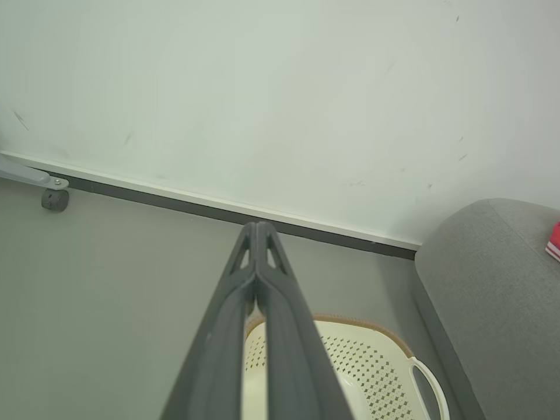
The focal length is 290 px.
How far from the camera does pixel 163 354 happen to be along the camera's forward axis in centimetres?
47.5

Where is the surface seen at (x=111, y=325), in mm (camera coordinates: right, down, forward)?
(-313, 215, 481)

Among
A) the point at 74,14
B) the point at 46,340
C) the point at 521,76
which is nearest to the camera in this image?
the point at 46,340

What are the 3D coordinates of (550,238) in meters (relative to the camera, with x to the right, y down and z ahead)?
(0.442, 0.046, 0.474)

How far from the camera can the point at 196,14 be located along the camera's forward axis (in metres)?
0.512

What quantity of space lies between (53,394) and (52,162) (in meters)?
0.541

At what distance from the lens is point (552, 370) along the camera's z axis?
0.388 metres

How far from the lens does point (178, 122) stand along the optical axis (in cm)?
62.2

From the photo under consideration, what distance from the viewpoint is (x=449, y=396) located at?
0.562m

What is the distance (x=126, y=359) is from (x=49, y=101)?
576 millimetres

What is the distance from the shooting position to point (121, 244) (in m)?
0.618

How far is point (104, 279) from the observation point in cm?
54.4

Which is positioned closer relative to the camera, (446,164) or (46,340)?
(46,340)

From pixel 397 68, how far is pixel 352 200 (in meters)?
0.313

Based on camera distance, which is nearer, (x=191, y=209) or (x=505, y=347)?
(x=505, y=347)

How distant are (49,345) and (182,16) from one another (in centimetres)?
63.4

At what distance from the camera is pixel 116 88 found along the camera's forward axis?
0.573 metres

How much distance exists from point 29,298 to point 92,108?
41.7 centimetres

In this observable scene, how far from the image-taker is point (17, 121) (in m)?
0.593

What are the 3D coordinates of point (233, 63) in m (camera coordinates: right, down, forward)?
(-0.092, -0.292, 0.561)

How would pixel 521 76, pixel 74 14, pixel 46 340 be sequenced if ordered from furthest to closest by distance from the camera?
pixel 521 76 → pixel 74 14 → pixel 46 340

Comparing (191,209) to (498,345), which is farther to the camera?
(191,209)

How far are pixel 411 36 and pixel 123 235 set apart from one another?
2.420ft
